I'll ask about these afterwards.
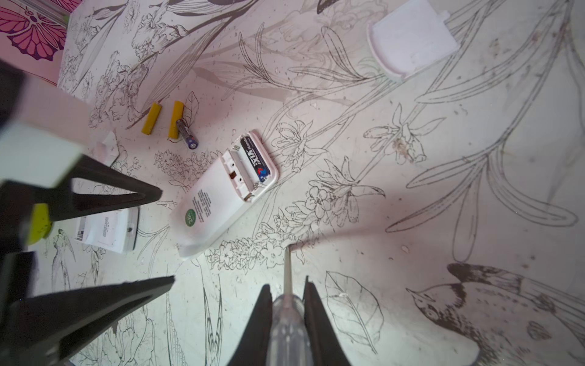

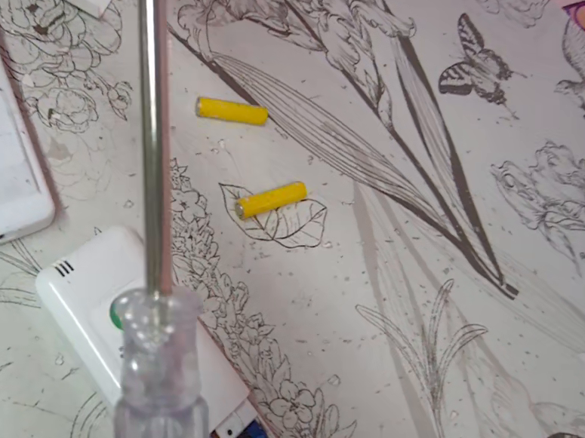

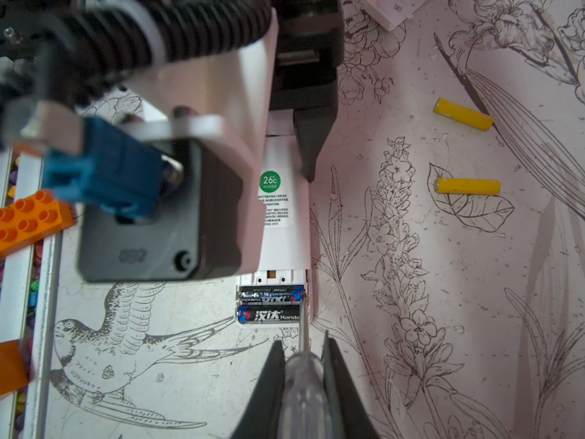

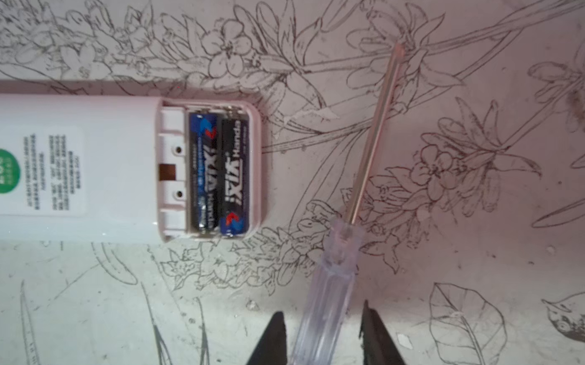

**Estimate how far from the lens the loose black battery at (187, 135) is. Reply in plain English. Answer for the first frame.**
From the lens, the loose black battery at (187, 135) is about 9.4 inches away.

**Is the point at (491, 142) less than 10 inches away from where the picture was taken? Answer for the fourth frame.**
Yes.

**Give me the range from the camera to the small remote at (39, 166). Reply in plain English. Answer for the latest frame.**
Relative to the camera, the small remote at (39, 166) sits at a depth of 4.6 inches.

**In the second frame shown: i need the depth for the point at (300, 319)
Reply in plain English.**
The image puts the point at (300, 319) at a depth of 10.8 inches.

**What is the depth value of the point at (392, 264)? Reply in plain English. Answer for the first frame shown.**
The point at (392, 264) sits 5.1 inches from the camera.

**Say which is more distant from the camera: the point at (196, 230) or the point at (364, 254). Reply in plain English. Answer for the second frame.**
Of the pair the point at (196, 230) and the point at (364, 254), the one farther out is the point at (364, 254).

